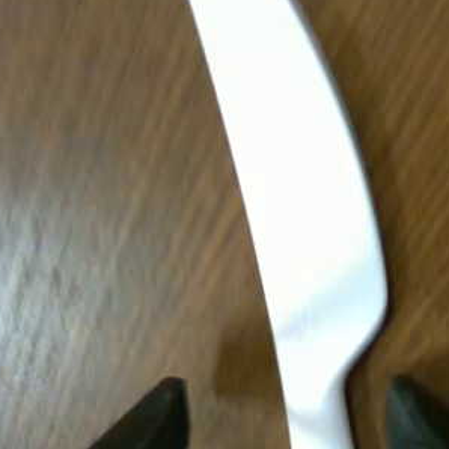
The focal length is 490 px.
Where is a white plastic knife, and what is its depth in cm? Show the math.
Pixel: (284, 115)
Opposite edges: (250, 230), (371, 203)
Apparent size = sqrt((371 - 250)^2 + (230 - 203)^2) = 124 px
True size ≈ 2.2 cm
Depth = focal length * true size / apparent size = 490 * 2.2 / 124 = 8.7 cm
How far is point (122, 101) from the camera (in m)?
0.088
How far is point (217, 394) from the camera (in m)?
0.104
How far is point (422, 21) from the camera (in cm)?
7.7
